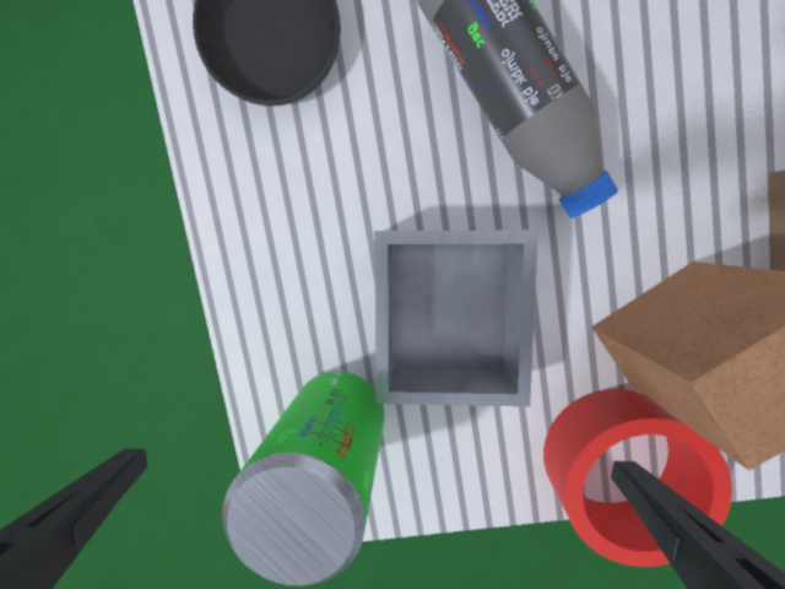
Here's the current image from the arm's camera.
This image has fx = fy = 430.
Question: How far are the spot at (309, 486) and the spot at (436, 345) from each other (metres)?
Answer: ~0.133 m

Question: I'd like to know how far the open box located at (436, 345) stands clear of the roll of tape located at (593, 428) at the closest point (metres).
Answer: ~0.043 m

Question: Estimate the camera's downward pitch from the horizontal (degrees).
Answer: ~81°

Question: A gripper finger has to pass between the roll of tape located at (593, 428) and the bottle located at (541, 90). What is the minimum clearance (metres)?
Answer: ~0.122 m

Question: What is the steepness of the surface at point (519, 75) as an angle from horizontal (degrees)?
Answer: ~17°

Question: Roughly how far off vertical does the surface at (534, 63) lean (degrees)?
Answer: ~86°

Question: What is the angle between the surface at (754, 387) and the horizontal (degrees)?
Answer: ~0°

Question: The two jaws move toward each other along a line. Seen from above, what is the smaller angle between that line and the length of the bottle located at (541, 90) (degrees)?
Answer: ~55°

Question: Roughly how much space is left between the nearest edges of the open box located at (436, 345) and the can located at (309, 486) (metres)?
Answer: ~0.010 m

